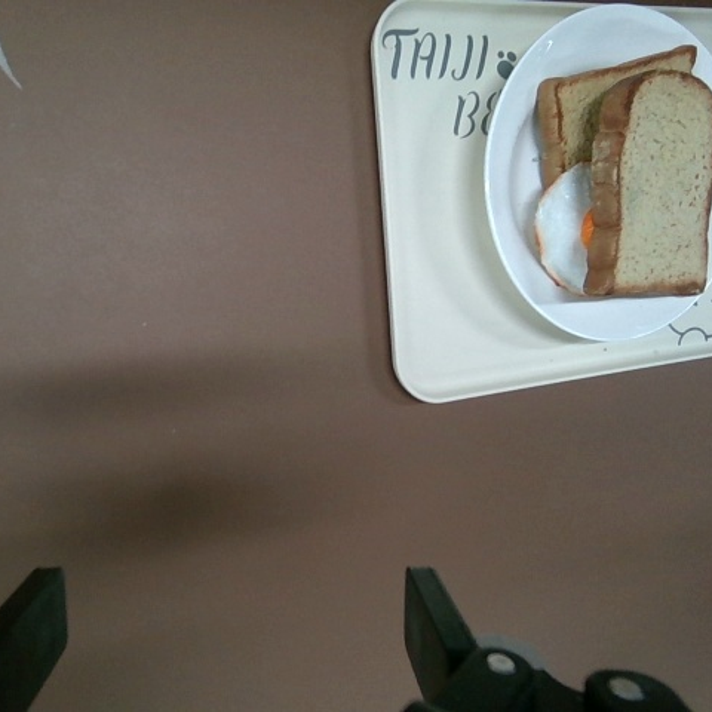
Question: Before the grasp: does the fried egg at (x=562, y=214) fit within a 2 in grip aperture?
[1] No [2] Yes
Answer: 2

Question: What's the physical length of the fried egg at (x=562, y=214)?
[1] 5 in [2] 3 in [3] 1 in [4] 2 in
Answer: 2

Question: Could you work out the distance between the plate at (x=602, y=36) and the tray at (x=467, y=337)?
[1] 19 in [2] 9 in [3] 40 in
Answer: 2

